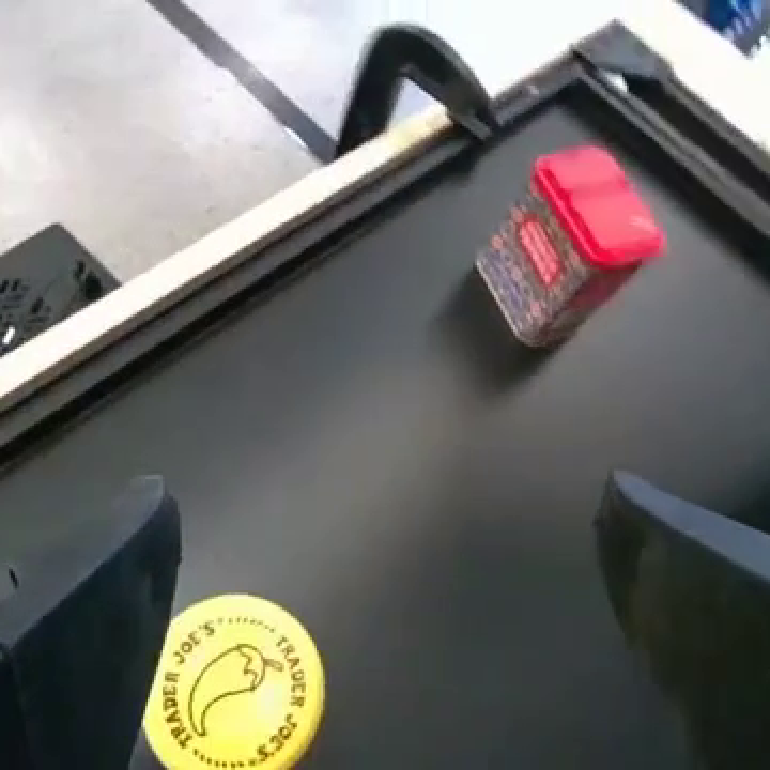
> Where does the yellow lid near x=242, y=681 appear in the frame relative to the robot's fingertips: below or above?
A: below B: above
A: below
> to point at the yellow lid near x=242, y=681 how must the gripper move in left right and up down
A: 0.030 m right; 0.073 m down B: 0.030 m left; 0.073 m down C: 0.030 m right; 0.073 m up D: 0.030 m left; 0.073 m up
B: 0.030 m left; 0.073 m down
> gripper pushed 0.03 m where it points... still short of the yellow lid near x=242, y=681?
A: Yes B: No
A: Yes
